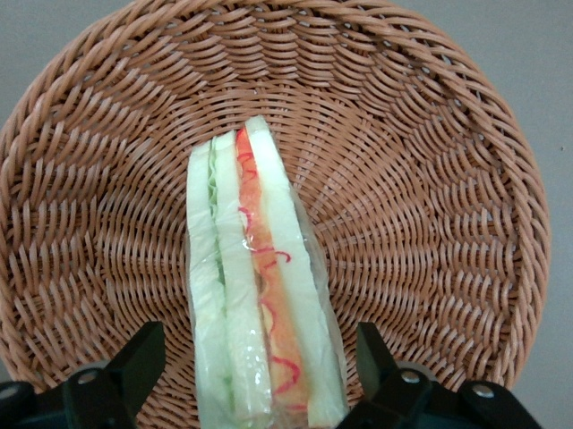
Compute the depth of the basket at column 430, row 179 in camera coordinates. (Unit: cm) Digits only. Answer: 21.1
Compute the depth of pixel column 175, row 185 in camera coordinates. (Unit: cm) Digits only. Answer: 21.0
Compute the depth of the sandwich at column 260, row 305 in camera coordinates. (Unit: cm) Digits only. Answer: 12.6
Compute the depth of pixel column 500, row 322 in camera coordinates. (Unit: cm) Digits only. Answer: 18.7
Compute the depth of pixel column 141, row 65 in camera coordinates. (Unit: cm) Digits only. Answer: 17.5
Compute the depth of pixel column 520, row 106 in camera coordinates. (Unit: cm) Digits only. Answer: 22.1
